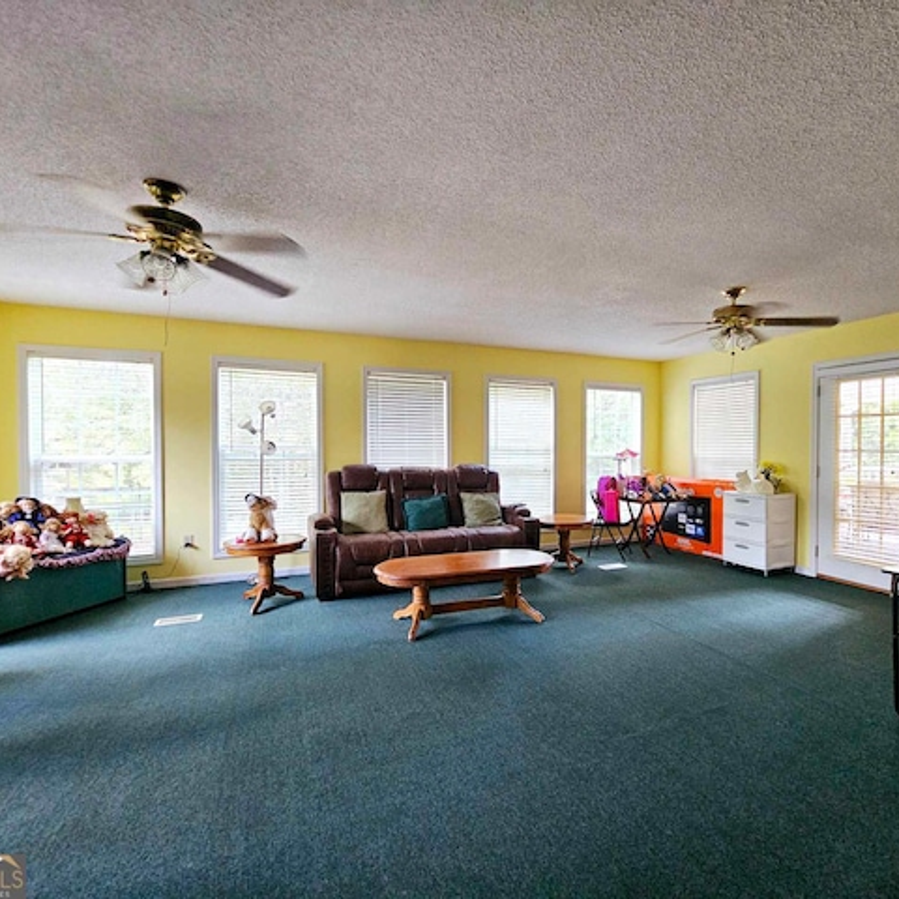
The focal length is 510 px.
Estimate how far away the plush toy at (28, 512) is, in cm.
394.9
